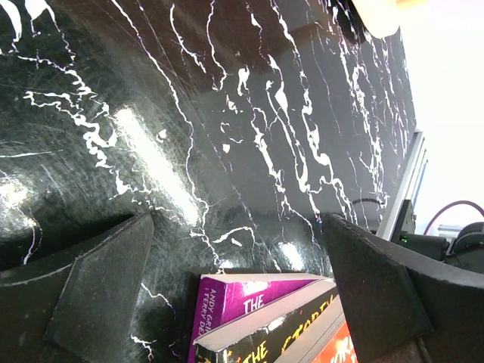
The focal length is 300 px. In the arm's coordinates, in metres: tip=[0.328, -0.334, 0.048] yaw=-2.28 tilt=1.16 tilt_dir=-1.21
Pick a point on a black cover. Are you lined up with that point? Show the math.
Black cover: at (265, 344)
Where the gripper would land if lowered vertically: (191, 219)
Gap right in the image ≈ 0.020 m
Gap up in the image ≈ -0.067 m
Image right, in the arm's axes = (cos(yaw), sin(yaw)) = (cos(-2.28), sin(-2.28)) = (-0.651, -0.759)
Image up, in the arm's axes = (-sin(yaw), cos(yaw)) = (0.759, -0.651)
Move = gap right × image right + gap up × image up = 0.020 × (-0.651, -0.759) + (-0.067) × (0.759, -0.651) = (-0.064, 0.028) m
New position = tip + move = (0.328, -0.334) + (-0.064, 0.028) = (0.264, -0.306) m
Distance to move = √((-0.064)² + 0.028²) = 0.070 m
Lined up (within 0.02 m)? 0.070 ≥ 0.02, so no
